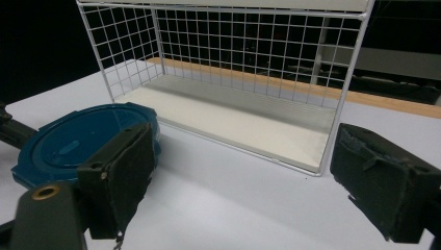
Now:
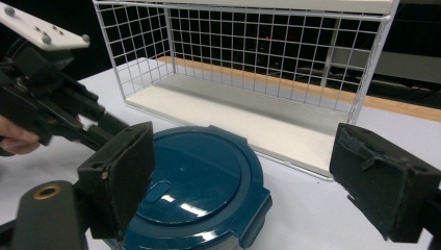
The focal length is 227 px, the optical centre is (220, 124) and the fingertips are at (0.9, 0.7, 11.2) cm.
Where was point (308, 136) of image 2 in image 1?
[296, 134]
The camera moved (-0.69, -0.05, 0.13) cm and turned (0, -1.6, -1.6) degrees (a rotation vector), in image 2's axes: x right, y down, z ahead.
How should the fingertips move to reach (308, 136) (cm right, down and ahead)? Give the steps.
Match in image 1: (296, 134)
Lens distortion: small
Without the rotation = (296, 134) rotated by (0, 1.6, 1.6) degrees = (303, 136)
Shift in x = 303 - 308 = -5 px, too small to triangulate
Estimated depth ≈ 33.7 cm
Right of the camera = (x - centre x) · depth / focal length = (308 - 220) · 33.7 / 227 = 13.1 cm
Down from the camera = (y - centre y) · depth / focal length = (136 - 124) · 33.7 / 227 = 1.8 cm
Offset = (right, down, depth) - fingertips = (13.1, 1.8, 33.7) - (0.9, 0.7, 11.2) = (12.2, 1.1, 22.5) cm
Would the fingertips close on that exact spot? no
